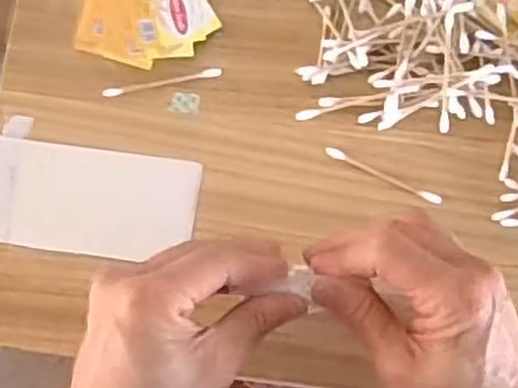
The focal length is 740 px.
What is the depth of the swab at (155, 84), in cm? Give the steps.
Endpoints: (101, 94), (222, 71)
Real span ~ 7.9 cm
Apparent span = sqrt((222 - 101)**2 + (94 - 71)**2) = 123 px
Distance from the camera = focal length * real span / apparent span = 740 * 7.9 / 123 = 47.5 cm
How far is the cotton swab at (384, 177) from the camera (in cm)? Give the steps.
Endpoints: (324, 149), (442, 202)
Real span ~ 8.1 cm
Apparent span = sqrt((442 - 324)**2 + (202 - 149)**2) = 129 px
Distance from the camera = focal length * real span / apparent span = 740 * 8.1 / 129 = 46.5 cm
